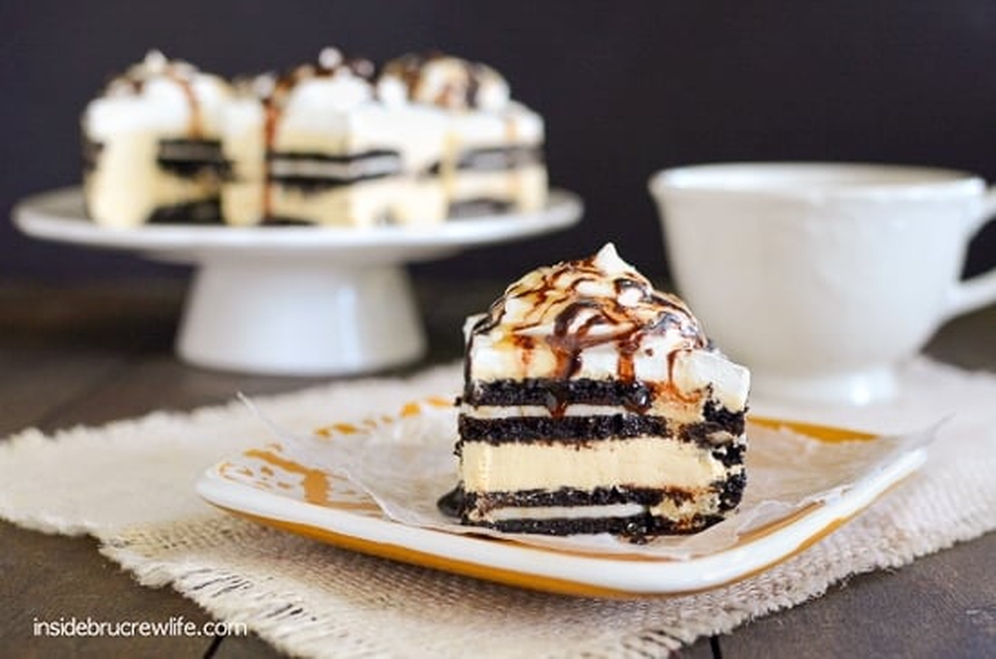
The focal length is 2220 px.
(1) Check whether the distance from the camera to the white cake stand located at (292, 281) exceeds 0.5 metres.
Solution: Yes.
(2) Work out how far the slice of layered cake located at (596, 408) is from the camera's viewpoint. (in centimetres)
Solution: Roughly 55.9 centimetres.
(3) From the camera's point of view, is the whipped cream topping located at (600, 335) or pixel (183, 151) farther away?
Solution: Pixel (183, 151).
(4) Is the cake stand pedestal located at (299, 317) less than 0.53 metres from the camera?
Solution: No.
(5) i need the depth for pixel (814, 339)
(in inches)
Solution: Roughly 29.5 inches.
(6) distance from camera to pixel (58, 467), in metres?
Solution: Roughly 0.657 metres.
